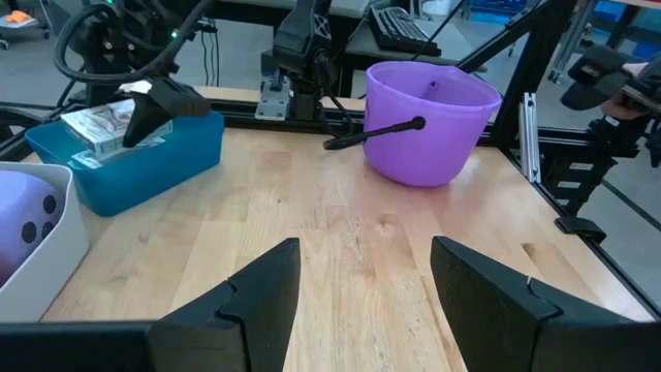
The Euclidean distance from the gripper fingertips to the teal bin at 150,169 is three hundred forty-five millimetres.
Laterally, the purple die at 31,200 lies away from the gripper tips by two hundred fifty-two millimetres left.
